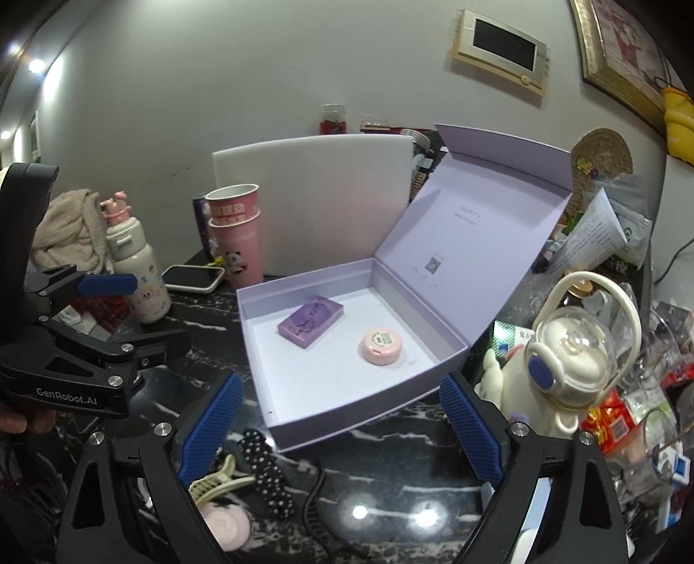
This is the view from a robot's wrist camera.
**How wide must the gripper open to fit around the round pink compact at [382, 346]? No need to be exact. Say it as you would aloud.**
five centimetres

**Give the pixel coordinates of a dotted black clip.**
[267, 473]

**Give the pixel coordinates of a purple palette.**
[310, 321]

